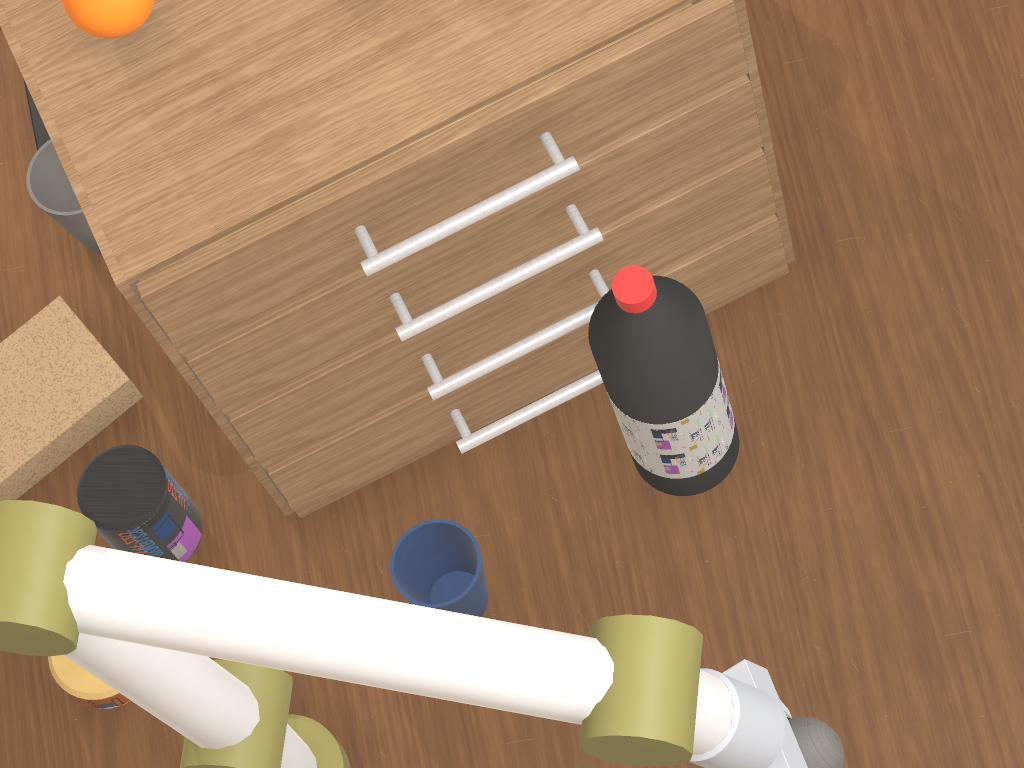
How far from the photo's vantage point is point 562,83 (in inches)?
73.08

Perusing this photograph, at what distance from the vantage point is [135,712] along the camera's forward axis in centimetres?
221.6

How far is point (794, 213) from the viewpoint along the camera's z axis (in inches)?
89.92

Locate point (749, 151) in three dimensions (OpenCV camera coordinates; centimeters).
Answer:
(17.8, -17.4, 204.8)

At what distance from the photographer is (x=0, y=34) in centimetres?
249.6

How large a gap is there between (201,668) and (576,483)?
438mm

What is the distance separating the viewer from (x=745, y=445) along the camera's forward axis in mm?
2212

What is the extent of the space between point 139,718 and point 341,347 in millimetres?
390

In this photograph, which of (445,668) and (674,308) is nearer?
(445,668)

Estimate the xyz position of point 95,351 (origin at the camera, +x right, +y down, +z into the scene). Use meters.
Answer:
(-0.350, -0.027, 2.305)

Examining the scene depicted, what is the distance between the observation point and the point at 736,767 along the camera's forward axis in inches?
71.73

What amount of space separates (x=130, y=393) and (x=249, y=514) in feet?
0.49

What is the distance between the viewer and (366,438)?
217.5 cm

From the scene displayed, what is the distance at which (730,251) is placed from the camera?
85.62 inches

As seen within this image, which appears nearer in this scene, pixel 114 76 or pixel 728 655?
pixel 114 76

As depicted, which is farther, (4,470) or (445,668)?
(4,470)

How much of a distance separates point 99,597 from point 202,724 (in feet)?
0.83

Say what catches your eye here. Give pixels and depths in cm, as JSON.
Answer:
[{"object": "bottle", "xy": [664, 382], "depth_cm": 199.4}]
